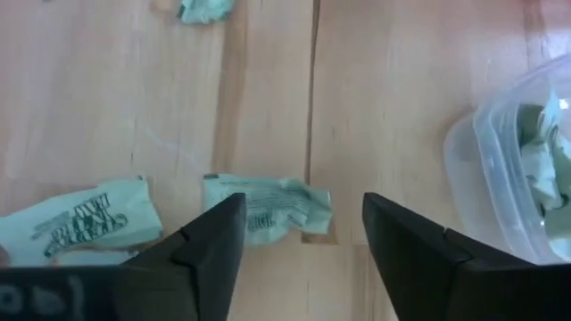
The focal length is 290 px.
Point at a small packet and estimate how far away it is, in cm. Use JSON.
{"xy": [286, 204], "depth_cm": 13.2}
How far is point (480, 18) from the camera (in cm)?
15.9
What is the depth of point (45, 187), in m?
0.123
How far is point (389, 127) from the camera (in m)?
0.144
